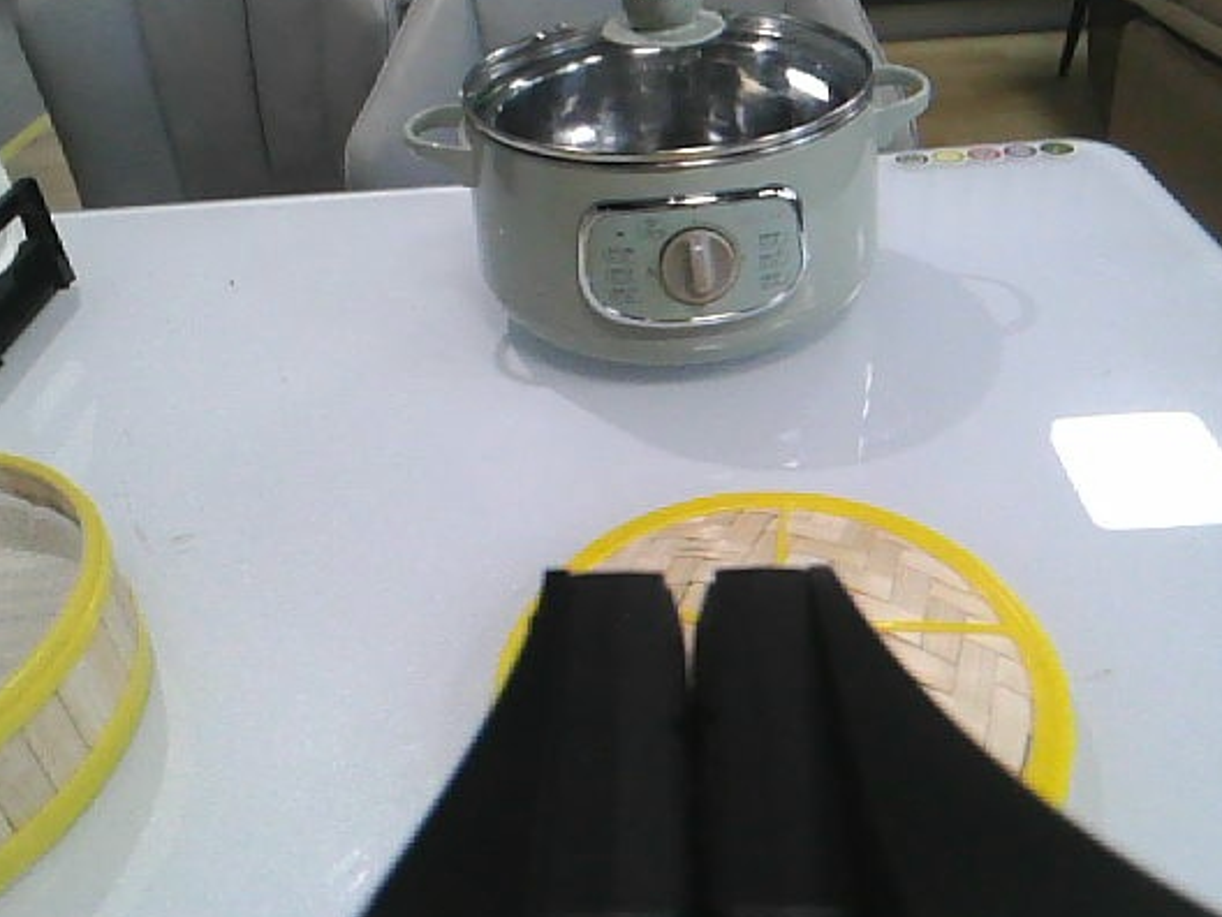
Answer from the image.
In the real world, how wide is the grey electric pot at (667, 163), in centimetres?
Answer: approximately 25.0 centimetres
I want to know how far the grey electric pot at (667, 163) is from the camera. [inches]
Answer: approximately 22.2 inches
